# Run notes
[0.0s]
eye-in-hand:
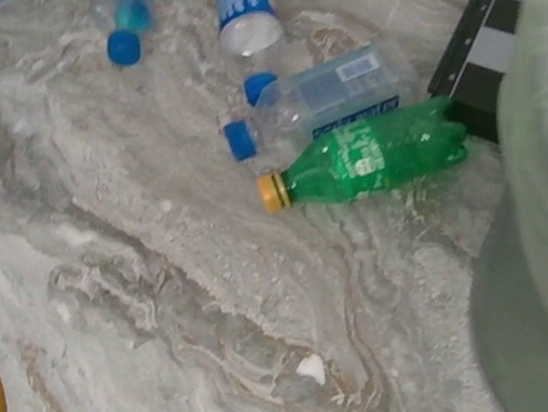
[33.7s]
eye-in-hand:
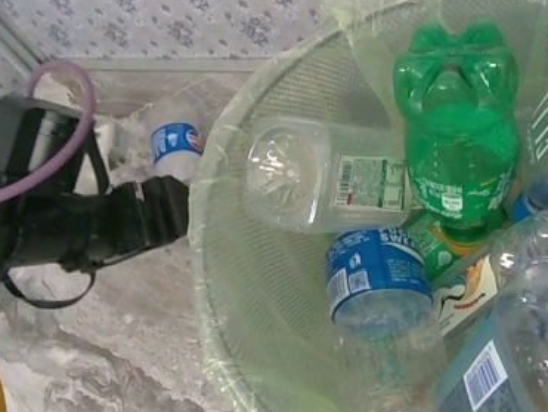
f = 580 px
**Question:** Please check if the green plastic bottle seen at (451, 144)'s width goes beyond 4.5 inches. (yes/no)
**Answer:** No

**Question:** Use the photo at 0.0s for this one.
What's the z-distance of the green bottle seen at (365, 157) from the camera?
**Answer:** 16.6 inches

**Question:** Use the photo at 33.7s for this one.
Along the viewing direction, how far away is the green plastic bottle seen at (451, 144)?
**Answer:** 11.6 inches

